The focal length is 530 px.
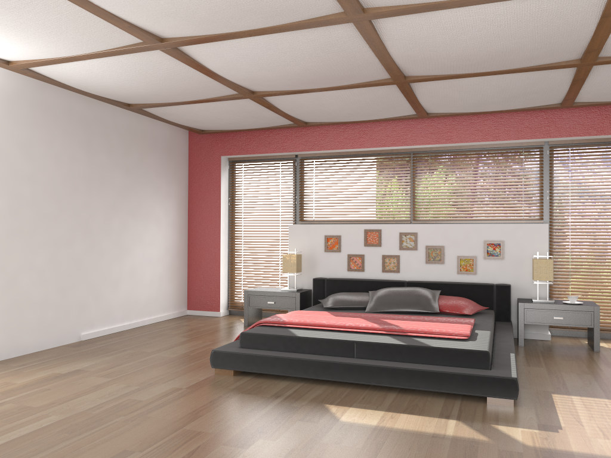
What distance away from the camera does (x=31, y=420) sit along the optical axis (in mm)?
3032

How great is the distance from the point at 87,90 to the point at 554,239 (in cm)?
496

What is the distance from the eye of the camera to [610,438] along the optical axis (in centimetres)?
280

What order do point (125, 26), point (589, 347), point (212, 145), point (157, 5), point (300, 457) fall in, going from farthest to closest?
point (212, 145) → point (589, 347) → point (125, 26) → point (157, 5) → point (300, 457)

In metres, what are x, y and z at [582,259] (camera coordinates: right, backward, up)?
(2.93, -5.59, -0.32)

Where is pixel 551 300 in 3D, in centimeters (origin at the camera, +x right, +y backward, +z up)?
(240, -517, -70)

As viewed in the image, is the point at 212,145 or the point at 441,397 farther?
the point at 212,145

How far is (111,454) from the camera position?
8.42 feet

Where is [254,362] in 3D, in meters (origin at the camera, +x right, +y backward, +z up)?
(-0.38, -3.90, -0.98)

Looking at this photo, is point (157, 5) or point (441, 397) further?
point (441, 397)

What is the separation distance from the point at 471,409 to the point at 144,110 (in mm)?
4310

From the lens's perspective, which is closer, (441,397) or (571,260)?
(441,397)

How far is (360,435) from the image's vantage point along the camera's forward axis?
2830 millimetres

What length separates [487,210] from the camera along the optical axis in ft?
19.4

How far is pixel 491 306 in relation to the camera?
5472 mm

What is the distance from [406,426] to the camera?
2.97m

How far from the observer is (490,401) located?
3.36 metres

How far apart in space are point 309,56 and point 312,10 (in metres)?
0.67

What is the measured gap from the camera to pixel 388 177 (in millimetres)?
6396

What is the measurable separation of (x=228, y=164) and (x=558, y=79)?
4176 mm

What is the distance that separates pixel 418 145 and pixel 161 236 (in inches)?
129

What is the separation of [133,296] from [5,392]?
2.53m

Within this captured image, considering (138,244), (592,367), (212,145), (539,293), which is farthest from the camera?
(212,145)
